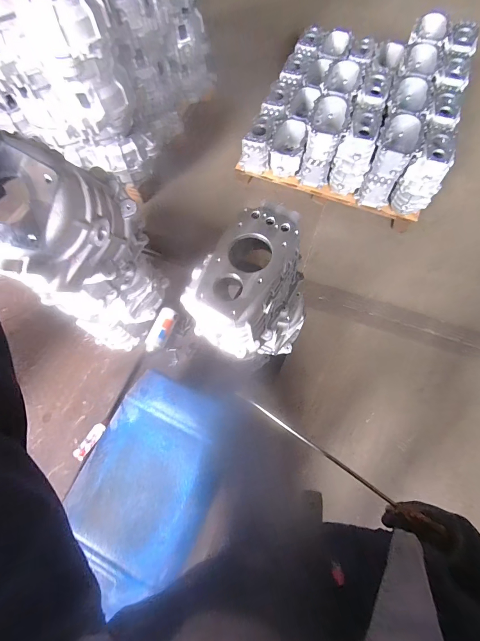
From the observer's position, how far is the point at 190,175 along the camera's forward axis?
5.576 ft

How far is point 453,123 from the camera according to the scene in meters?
1.304

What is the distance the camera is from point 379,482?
1.560m

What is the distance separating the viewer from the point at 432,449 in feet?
5.104

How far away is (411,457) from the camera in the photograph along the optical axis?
61.81 inches

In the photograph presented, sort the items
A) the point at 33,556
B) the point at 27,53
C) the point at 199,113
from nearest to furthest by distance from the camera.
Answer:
the point at 33,556 < the point at 27,53 < the point at 199,113

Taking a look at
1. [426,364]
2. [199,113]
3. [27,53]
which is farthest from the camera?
[199,113]

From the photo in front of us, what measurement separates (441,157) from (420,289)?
680 mm

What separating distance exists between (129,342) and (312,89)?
5.596ft

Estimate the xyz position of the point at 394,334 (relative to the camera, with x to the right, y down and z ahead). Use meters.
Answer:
(0.786, 0.071, 1.561)

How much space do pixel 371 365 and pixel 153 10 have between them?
1.882m

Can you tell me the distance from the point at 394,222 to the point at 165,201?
3.971 feet

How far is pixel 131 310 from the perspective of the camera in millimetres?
756

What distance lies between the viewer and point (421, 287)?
66.71 inches

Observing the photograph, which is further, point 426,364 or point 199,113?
point 199,113

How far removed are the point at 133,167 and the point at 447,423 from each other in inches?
79.00

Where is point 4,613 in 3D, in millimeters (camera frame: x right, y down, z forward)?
(-111, 138, 145)

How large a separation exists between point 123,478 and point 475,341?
5.174 ft

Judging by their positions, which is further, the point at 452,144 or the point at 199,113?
the point at 199,113

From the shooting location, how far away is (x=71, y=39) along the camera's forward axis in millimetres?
998

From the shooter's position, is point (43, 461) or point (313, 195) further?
point (313, 195)

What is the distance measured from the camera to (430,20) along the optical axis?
5.117 feet

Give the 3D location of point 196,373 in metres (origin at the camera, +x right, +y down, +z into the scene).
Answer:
(-0.137, 0.167, 0.973)
